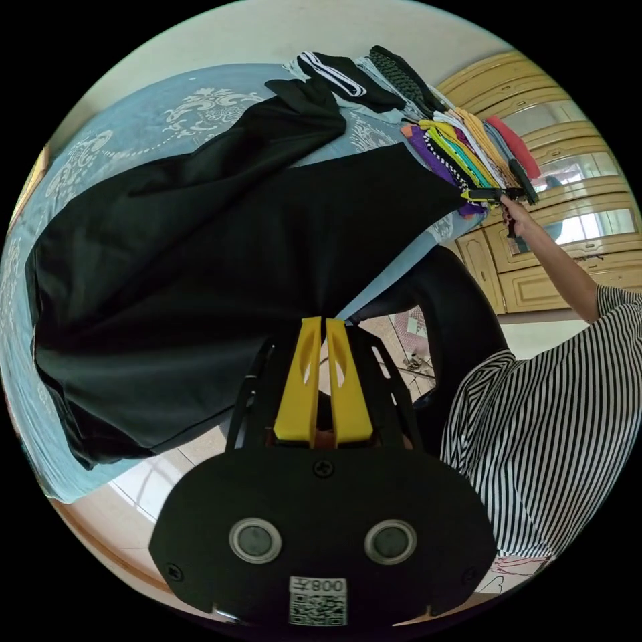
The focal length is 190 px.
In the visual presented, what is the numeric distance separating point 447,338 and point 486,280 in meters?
1.767

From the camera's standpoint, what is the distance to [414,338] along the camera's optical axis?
56.35 inches

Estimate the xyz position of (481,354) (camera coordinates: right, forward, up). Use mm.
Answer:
(433, 402, -78)

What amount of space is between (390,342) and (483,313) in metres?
0.915

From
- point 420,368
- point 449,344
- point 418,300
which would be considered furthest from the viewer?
point 420,368

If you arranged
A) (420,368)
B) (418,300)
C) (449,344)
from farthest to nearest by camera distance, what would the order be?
(420,368), (418,300), (449,344)

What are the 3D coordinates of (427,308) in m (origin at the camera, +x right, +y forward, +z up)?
(0.354, 0.578, 0.058)

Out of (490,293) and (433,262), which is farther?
(490,293)

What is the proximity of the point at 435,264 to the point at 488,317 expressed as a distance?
0.768 feet

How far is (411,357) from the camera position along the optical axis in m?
1.405

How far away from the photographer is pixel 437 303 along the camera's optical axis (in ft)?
1.744

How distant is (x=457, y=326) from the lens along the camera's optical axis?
470 millimetres

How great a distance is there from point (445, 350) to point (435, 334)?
0.064 m

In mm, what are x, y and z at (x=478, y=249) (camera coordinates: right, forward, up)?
(1549, 1391, 763)

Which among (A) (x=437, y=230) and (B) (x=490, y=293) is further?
(B) (x=490, y=293)

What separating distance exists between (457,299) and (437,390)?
0.276m

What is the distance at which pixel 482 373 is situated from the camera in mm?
353

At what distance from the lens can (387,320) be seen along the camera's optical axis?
1.310 metres

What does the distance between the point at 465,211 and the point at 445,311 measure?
522 millimetres

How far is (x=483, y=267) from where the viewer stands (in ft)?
4.768

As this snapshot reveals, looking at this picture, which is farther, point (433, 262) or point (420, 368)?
point (420, 368)

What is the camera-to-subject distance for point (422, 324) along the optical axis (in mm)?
1466

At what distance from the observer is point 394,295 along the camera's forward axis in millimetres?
689
